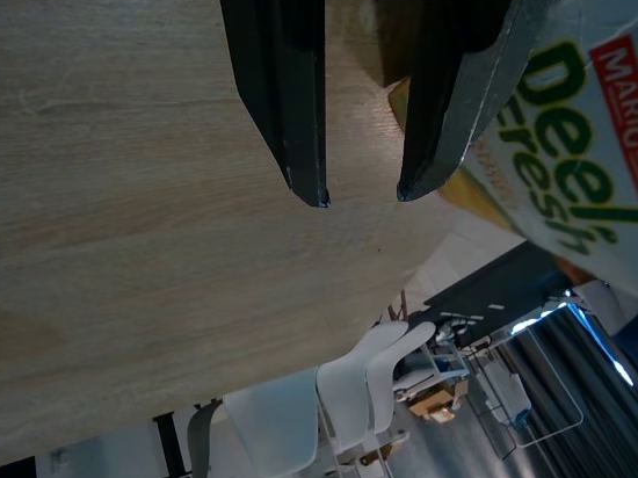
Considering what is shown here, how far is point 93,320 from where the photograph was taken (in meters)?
0.345

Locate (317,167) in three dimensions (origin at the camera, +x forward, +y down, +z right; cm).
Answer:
(8.9, -1.4, 0.0)

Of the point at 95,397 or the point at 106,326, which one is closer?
the point at 106,326

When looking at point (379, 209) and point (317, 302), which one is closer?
point (379, 209)

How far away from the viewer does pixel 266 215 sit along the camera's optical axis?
31.6 cm

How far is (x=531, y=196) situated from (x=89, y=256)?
24.9cm

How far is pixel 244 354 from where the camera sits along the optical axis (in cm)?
53.7

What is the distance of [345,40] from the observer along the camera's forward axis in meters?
0.216

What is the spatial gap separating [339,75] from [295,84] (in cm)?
17.2

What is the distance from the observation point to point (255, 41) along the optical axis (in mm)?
68

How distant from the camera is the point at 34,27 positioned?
0.167 metres

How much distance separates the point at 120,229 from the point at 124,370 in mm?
230

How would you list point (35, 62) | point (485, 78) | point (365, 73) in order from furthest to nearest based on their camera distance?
point (365, 73) → point (35, 62) → point (485, 78)

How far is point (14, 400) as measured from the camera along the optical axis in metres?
0.411

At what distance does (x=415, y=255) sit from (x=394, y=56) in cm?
27.5

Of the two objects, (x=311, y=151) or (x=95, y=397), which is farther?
(x=95, y=397)

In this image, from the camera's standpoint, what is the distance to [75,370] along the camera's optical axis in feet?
1.335

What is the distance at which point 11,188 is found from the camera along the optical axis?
0.220 meters

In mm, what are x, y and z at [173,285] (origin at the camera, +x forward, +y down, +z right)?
(347, 36, -110)

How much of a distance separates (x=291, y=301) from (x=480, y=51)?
0.402 metres

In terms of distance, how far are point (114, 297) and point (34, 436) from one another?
0.991 ft

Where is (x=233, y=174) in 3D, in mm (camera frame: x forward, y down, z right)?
(269, -37, -49)

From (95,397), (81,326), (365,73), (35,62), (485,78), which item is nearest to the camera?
(485,78)
